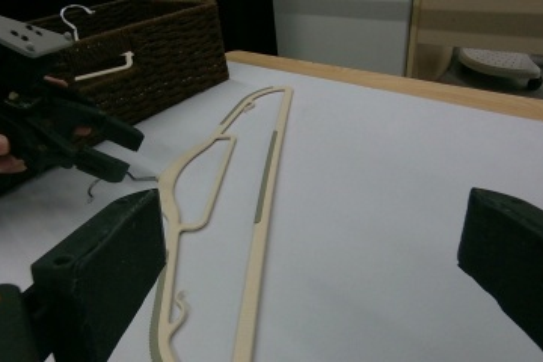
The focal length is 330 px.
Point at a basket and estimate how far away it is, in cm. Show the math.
Location: (168, 30)
Edge pixels: (51, 74), (223, 45)
Span in pixels = √((223 - 51)² + (74 - 45)²) = 174 px
Real span ≈ 24.0 cm
Distance from the camera = focal length · real span / span in pixels = 330 · 24.0 / 174 = 45.5 cm
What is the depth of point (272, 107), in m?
0.448
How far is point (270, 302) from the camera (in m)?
0.223
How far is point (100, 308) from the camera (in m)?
0.065
